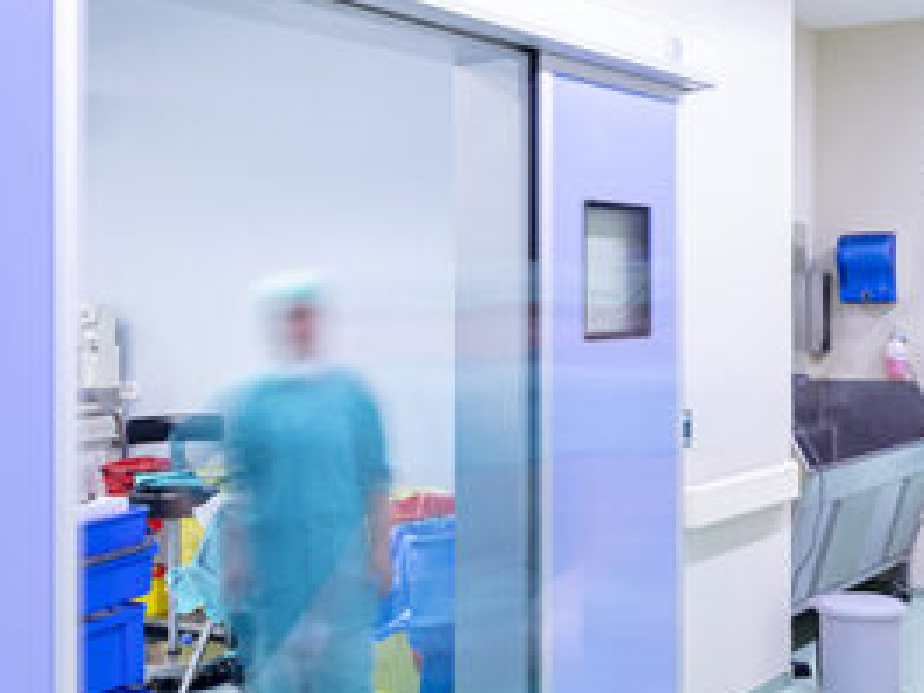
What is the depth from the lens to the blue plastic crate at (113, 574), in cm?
229.3
